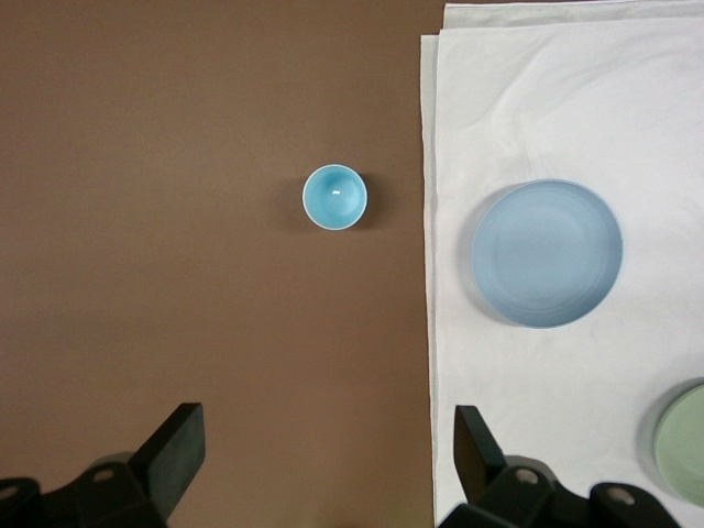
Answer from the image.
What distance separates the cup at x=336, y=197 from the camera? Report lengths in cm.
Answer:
57.3 cm
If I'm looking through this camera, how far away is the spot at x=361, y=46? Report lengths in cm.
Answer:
55.2 cm
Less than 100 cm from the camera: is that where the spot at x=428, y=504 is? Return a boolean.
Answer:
true
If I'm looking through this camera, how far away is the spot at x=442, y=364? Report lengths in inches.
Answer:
24.1 in
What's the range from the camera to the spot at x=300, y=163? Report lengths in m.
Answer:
0.581 m
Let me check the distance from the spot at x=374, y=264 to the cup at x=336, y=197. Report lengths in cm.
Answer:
10.7 cm
